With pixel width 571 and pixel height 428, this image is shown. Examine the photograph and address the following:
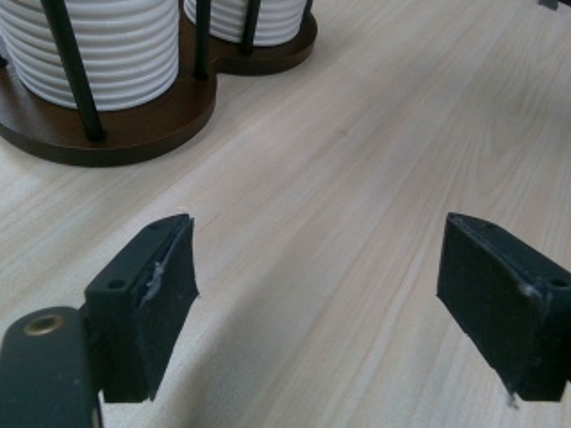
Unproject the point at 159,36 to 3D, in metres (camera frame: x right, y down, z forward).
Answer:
(-0.050, -0.071, 0.153)

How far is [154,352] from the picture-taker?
74 millimetres

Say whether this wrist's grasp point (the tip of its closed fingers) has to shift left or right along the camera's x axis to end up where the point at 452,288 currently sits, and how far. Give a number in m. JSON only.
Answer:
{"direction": "right", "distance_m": 0.033}

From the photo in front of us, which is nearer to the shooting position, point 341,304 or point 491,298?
point 491,298

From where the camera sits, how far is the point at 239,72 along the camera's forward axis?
22.2 cm

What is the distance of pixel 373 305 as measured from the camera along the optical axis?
154 mm

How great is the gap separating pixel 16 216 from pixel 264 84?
14.3cm

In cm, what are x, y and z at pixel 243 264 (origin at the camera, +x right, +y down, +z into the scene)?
(-1.7, 2.0, 15.2)

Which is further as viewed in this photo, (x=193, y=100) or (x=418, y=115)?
(x=418, y=115)

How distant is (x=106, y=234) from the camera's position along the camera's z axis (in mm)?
147

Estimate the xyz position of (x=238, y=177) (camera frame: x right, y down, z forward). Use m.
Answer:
(-0.022, -0.017, 0.179)

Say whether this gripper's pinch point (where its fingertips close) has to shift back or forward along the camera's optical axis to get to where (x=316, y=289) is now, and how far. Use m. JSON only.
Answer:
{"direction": "forward", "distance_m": 0.039}

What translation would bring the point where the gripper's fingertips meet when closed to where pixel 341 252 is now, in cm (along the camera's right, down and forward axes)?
(1.6, 0.9, 5.3)

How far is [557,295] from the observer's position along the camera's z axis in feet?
0.213

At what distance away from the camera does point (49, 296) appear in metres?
0.129

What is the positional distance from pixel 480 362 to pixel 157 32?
0.179 meters

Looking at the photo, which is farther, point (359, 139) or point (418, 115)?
point (418, 115)

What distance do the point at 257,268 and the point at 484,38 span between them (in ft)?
1.013

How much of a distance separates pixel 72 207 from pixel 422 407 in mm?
150

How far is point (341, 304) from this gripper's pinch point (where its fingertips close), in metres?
0.049

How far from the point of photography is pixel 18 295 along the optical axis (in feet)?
0.418

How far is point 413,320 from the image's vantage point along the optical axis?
0.154 meters

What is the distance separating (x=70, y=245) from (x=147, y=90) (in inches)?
2.94

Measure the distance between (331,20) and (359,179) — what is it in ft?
0.528

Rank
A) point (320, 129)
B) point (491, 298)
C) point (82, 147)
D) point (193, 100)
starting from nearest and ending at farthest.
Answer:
point (491, 298), point (82, 147), point (193, 100), point (320, 129)

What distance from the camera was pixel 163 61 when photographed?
167mm

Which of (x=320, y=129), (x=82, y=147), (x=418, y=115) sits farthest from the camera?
(x=418, y=115)
